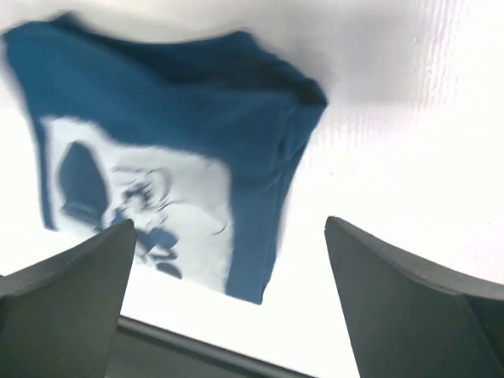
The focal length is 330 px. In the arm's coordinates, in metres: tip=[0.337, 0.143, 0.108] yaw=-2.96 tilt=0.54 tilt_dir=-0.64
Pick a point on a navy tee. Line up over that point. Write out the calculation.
Navy tee: at (172, 98)
Spot straight below the gripper: (280, 156)
Gap right in the image ≈ -0.079 m
Gap up in the image ≈ 0.031 m
Image right, in the arm's axes = (cos(yaw), sin(yaw)) = (cos(-2.96), sin(-2.96)) = (-0.984, -0.181)
Image up, in the arm's axes = (-sin(yaw), cos(yaw)) = (0.181, -0.984)
Move = gap right × image right + gap up × image up = -0.079 × (-0.984, -0.181) + 0.031 × (0.181, -0.984) = (0.083, -0.016) m
Target = tip + move = (0.337, 0.143) + (0.083, -0.016) = (0.420, 0.127) m
Length of the move = √(0.083² + (-0.016)²) = 0.085 m
Already lined up (within 0.02 m)? 0.085 ≥ 0.02, so no
